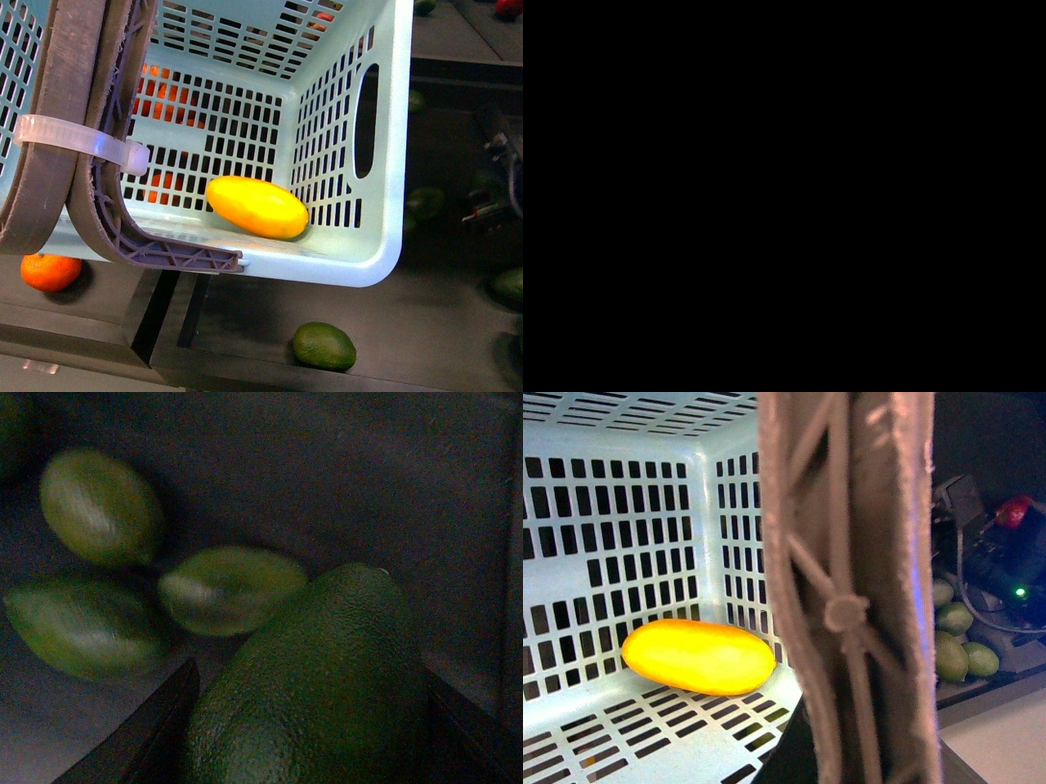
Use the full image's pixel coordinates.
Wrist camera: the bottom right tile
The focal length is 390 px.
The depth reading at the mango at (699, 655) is 29.0 centimeters.
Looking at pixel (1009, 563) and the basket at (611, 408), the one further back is pixel (1009, 563).
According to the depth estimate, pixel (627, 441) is 28.5 centimeters from the camera.
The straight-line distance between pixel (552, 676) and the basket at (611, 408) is 19.6 centimeters.
